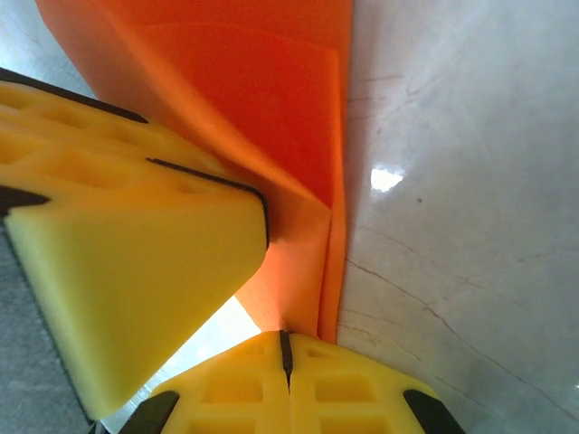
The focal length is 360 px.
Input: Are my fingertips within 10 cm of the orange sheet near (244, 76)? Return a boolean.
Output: true
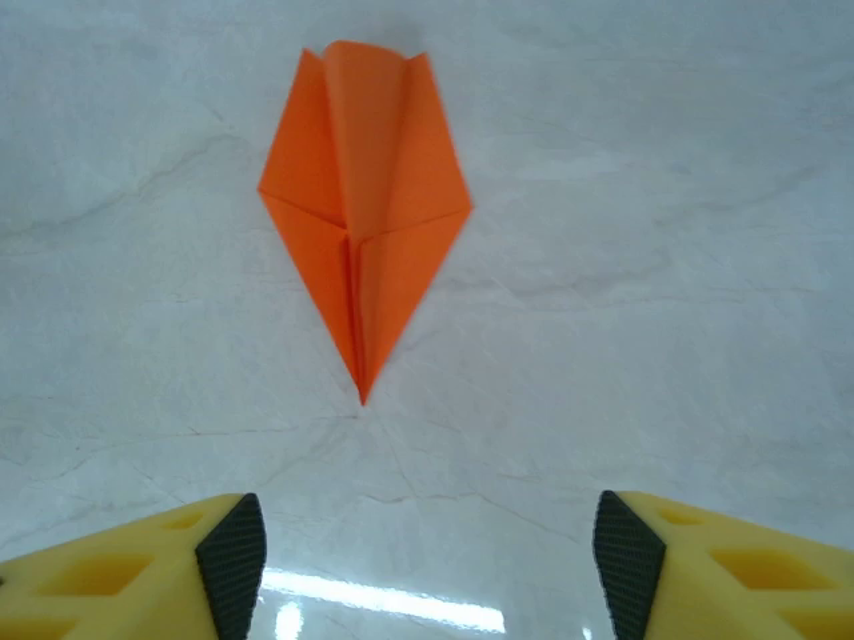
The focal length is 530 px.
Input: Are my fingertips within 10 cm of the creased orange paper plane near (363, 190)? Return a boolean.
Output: false
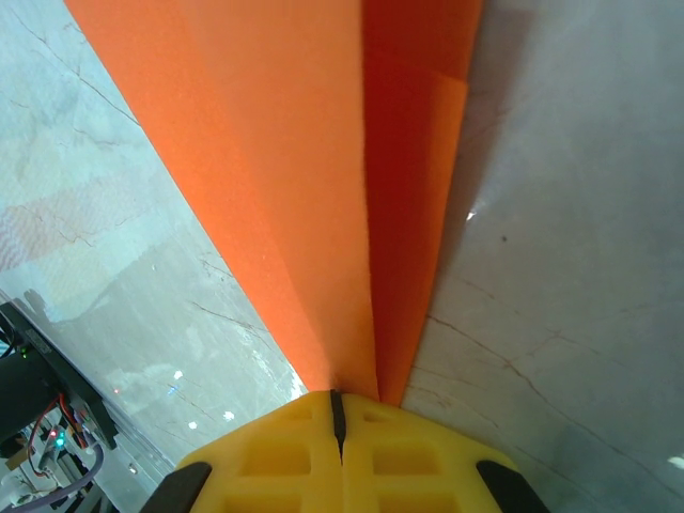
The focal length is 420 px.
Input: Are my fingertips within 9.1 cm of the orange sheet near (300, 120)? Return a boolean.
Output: true
